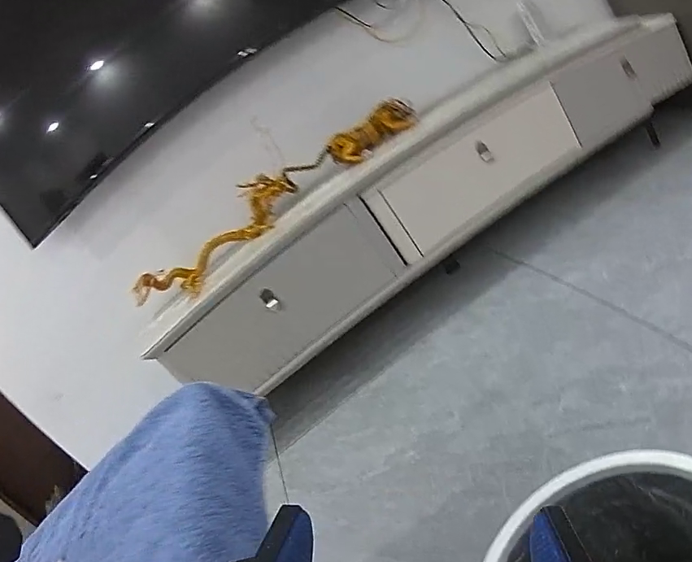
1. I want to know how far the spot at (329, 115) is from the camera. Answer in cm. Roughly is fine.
139 cm.
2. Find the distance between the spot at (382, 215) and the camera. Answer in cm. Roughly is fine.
120 cm.
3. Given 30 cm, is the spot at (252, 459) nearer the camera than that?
Nope.
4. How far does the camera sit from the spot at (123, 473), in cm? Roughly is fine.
46 cm.
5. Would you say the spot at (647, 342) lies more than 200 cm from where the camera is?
Nope.
